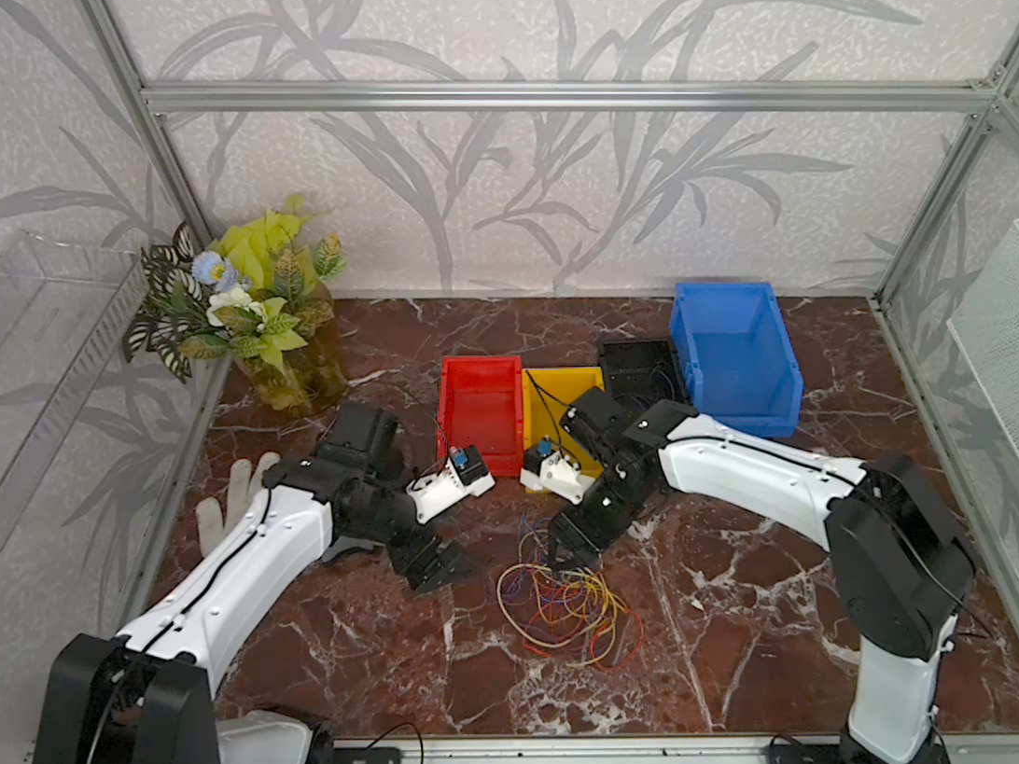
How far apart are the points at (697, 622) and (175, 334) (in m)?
0.749
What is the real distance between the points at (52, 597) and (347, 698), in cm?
37.2
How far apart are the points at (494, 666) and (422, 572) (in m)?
0.194
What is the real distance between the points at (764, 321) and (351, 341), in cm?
68.6
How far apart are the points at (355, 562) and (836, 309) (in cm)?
90.9
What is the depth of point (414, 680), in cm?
82.3
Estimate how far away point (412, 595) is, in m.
0.891
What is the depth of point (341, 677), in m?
0.828
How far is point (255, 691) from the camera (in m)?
0.814
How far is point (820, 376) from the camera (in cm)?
112.3
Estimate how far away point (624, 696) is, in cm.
81.1
